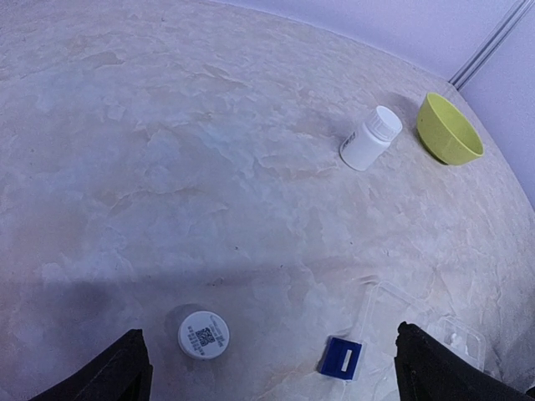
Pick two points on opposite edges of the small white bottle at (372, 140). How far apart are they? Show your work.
True size ~ 3.0 cm
Edges: (358, 127), (384, 151)
Size in the image = sqrt((384 - 358)**2 + (151 - 127)**2) = 35 px
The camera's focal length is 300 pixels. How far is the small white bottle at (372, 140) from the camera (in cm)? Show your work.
Distance from the camera = focal length * true size / size in the image = 300 * 3.0 / 35 = 25.7 cm
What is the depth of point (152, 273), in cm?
15.2
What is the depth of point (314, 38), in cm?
41.3
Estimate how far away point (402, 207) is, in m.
0.266
